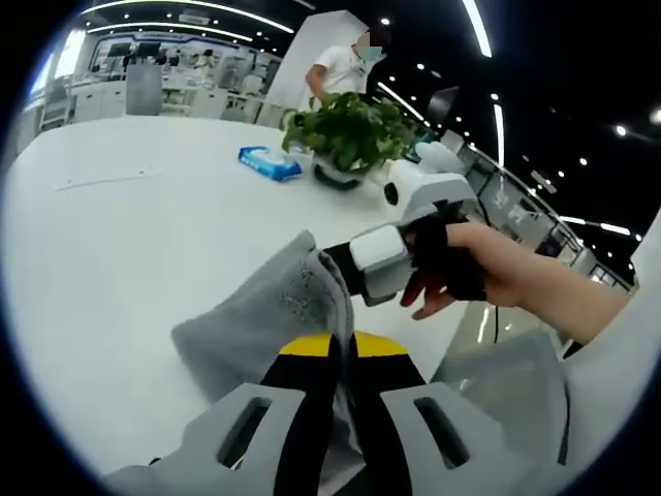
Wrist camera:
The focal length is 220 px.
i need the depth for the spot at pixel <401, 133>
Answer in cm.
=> approx. 60.4 centimeters
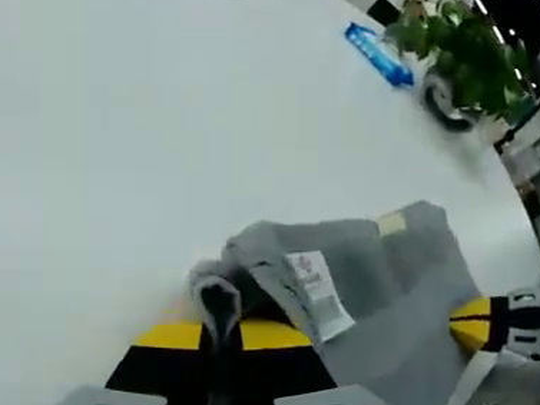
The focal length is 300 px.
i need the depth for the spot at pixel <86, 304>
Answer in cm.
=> approx. 10.8 centimeters
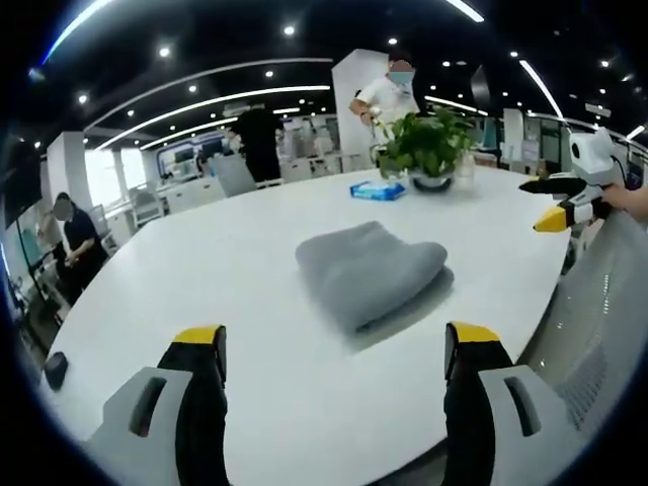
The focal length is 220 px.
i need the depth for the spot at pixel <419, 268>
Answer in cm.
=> approx. 24.7 centimeters
